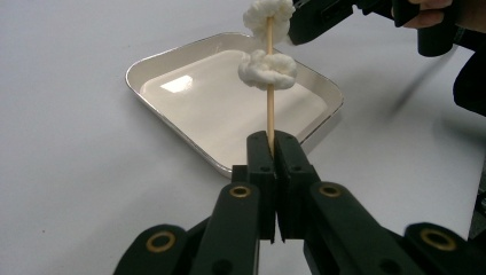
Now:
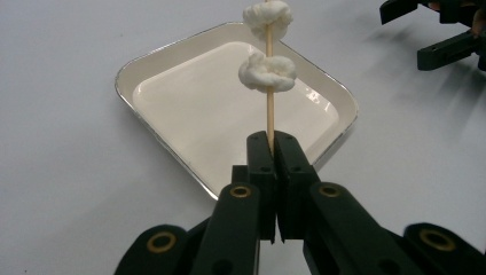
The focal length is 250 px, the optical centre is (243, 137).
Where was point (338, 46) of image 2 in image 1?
[323, 53]
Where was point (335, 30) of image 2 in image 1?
[319, 41]
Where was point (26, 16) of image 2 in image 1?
[48, 32]
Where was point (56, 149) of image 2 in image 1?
[74, 132]
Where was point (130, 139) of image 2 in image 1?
[140, 124]
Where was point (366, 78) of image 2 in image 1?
[349, 78]
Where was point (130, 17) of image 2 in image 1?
[137, 32]
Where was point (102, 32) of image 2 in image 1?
[113, 43]
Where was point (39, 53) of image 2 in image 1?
[59, 59]
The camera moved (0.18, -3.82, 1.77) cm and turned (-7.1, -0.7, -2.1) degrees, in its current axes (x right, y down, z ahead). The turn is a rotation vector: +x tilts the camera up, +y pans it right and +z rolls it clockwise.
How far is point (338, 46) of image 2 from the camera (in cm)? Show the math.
Same point in image 1: (323, 53)
Lens distortion: small
Without the rotation = (323, 53) rotated by (7.1, 0.7, 2.1) degrees = (334, 20)
Disparity in y = 20 − 46 = -26 px
Pixels from centre = 20 − 137 = -117 px
Depth = (focal length × move down − pixels from centre × move ahead) / disparity = (250 × (-3.82) − (-117) × 1.77) / (-26) = (-955 − (-207.09)) / (-26) = -747.91 / (-26) = 28.8 cm
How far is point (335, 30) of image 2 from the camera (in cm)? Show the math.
Same point in image 1: (319, 41)
Lens distortion: small
Without the rotation = (319, 41) rotated by (7.1, 0.7, 2.1) degrees = (331, 6)
Disparity in y = 6 − 30 = -24 px
Pixels from centre = 6 − 137 = -131 px
Depth = (focal length × move down − pixels from centre × move ahead) / disparity = (250 × (-3.82) − (-131) × 1.77) / (-24) = (-955 − (-231.87)) / (-24) = -723.13 / (-24) = 30.1 cm
